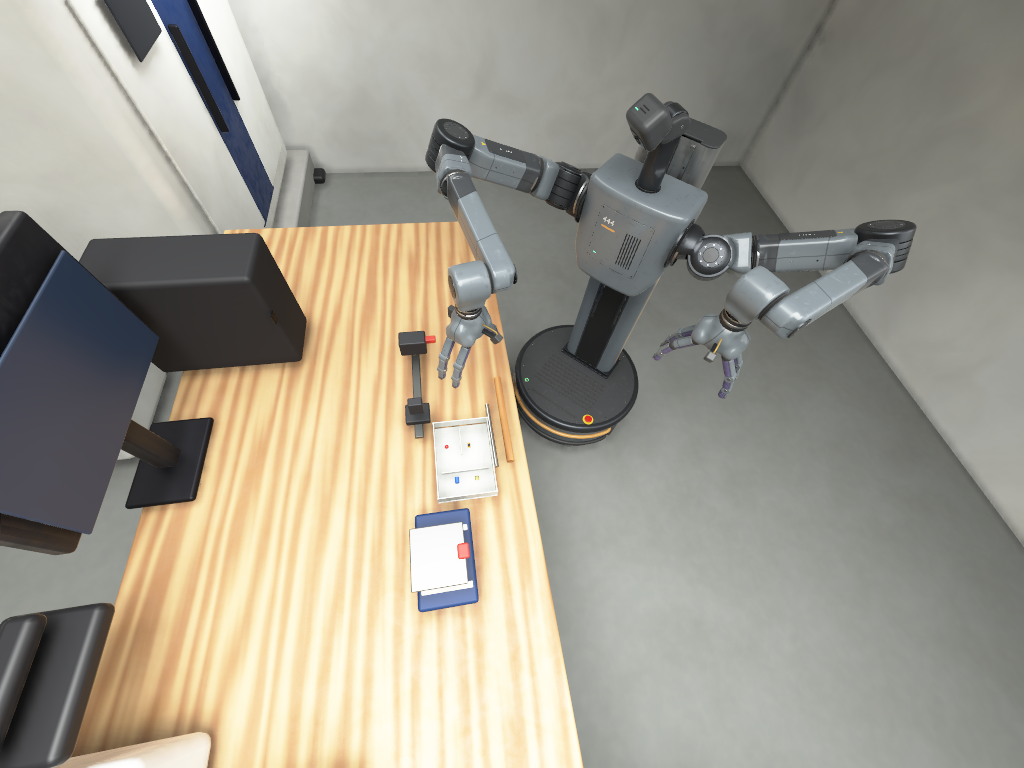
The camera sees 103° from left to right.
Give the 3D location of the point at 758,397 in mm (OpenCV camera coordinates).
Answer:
(1363, 75, 2254)

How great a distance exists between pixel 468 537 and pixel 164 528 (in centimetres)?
75.6

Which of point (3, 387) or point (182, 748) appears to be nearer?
point (3, 387)

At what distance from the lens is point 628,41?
101.38 inches

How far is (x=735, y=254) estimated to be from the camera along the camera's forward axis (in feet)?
3.38

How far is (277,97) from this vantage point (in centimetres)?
253.6

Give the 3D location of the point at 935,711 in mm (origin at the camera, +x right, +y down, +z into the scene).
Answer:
(1626, 1257, 1566)

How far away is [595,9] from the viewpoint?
7.910 feet

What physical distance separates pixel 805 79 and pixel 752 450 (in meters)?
2.66

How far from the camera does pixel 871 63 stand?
2383mm

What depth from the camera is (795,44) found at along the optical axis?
2740 mm

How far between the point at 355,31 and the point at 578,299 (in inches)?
78.25

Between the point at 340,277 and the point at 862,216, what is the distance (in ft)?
9.97

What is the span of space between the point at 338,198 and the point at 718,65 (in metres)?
2.76

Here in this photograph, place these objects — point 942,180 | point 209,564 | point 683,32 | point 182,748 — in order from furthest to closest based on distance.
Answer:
point 683,32 → point 942,180 → point 209,564 → point 182,748

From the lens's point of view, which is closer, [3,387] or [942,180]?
[3,387]

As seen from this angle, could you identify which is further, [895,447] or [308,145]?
[308,145]

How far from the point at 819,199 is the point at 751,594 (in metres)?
2.63

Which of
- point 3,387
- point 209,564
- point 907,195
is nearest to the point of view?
point 3,387

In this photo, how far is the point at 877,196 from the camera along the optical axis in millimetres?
2419

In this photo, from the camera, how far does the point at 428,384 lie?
128.4 cm

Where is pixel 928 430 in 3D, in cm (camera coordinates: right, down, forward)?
(227.7, 25.4, 222.9)

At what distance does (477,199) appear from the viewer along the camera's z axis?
91.4 cm
